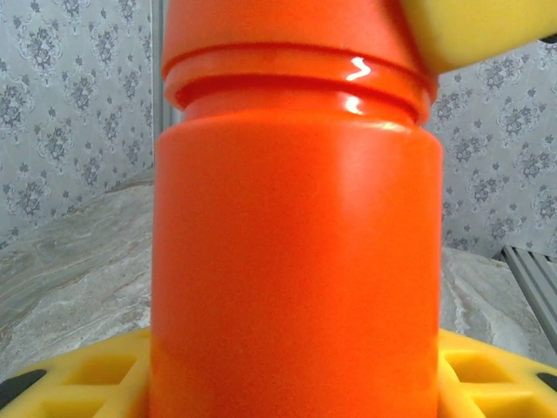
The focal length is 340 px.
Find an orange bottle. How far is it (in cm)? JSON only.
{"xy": [297, 241], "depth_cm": 4.6}
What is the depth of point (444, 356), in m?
0.067
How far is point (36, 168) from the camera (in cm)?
47.6
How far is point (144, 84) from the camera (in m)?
0.655
